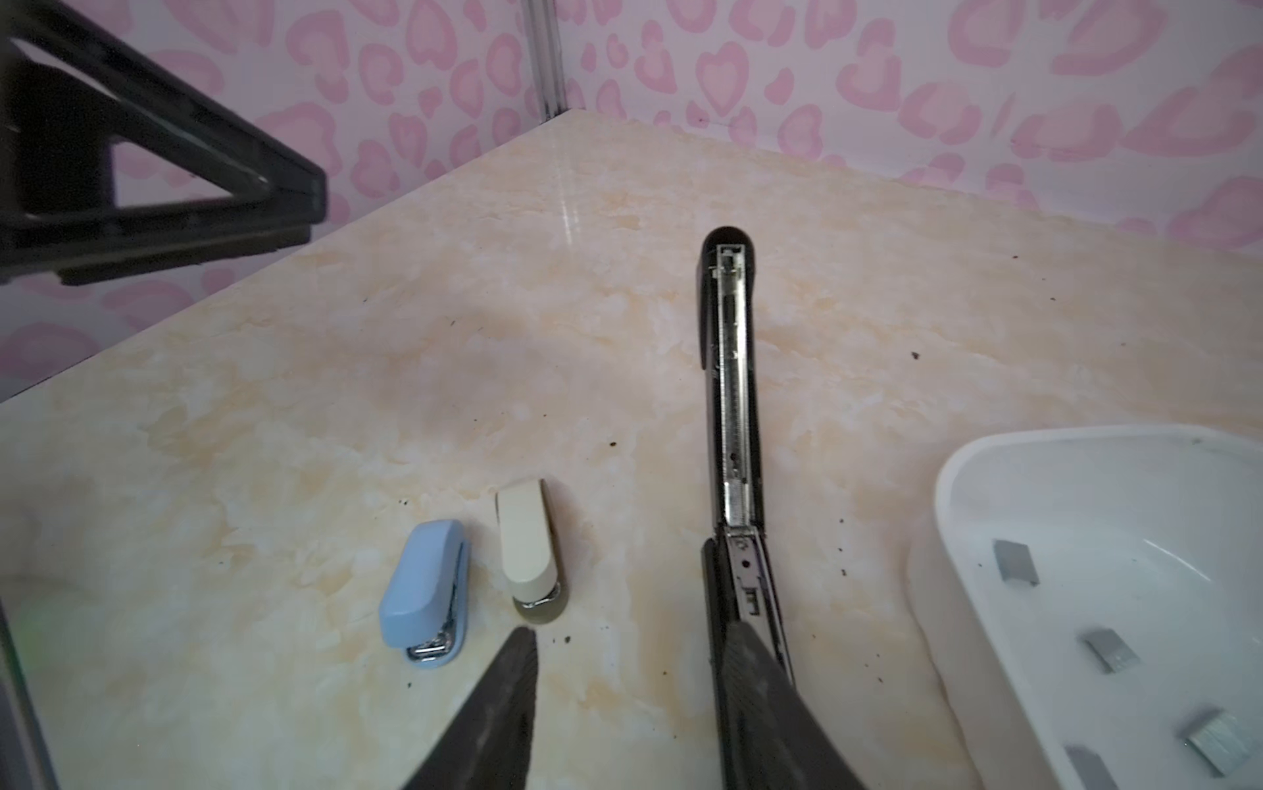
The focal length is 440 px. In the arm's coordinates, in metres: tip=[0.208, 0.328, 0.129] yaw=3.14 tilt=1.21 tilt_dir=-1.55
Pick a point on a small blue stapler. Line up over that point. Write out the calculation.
Small blue stapler: at (424, 588)
Spot straight below the gripper: (647, 739)
Offset right in the image ≈ -0.095 m
Offset up in the image ≈ 0.048 m
Image right, in the arm's axes = (cos(yaw), sin(yaw)) = (cos(3.14), sin(3.14)) = (-1.000, 0.002)
Image up, in the arm's axes = (-sin(yaw), cos(yaw)) = (-0.002, -1.000)
Move = offset right × image right + offset up × image up = -0.095 × (-1.000, 0.002) + 0.048 × (-0.002, -1.000) = (0.095, -0.048) m
Target = tip + move = (0.208, 0.328) + (0.095, -0.048) = (0.303, 0.280) m
Length of the move = √(0.095² + (-0.048)²) = 0.106 m
Already lined up (within 0.02 m)? 0.106 ≥ 0.02, so no
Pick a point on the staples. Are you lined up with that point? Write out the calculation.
Staples: at (1017, 562)
Spot straight below the gripper: (647, 739)
Offset right in the image ≈ 0.183 m
Offset up in the image ≈ 0.061 m
Image right, in the arm's axes = (cos(yaw), sin(yaw)) = (cos(3.14), sin(3.14)) = (-1.000, 0.002)
Image up, in the arm's axes = (-sin(yaw), cos(yaw)) = (-0.002, -1.000)
Move = offset right × image right + offset up × image up = 0.183 × (-1.000, 0.002) + 0.061 × (-0.002, -1.000) = (-0.183, -0.061) m
Target = tip + move = (0.208, 0.328) + (-0.183, -0.061) = (0.025, 0.267) m
Length of the move = √((-0.183)² + (-0.061)²) = 0.193 m
Lined up (within 0.02 m)? 0.193 ≥ 0.02, so no
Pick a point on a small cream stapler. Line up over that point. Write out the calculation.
Small cream stapler: at (527, 540)
Spot straight below the gripper: (647, 739)
Offset right in the image ≈ -0.051 m
Offset up in the image ≈ 0.066 m
Image right, in the arm's axes = (cos(yaw), sin(yaw)) = (cos(3.14), sin(3.14)) = (-1.000, 0.002)
Image up, in the arm's axes = (-sin(yaw), cos(yaw)) = (-0.002, -1.000)
Move = offset right × image right + offset up × image up = -0.051 × (-1.000, 0.002) + 0.066 × (-0.002, -1.000) = (0.051, -0.066) m
Target = tip + move = (0.208, 0.328) + (0.051, -0.066) = (0.259, 0.262) m
Length of the move = √(0.051² + (-0.066)²) = 0.083 m
Already lined up (within 0.02 m)? 0.083 ≥ 0.02, so no
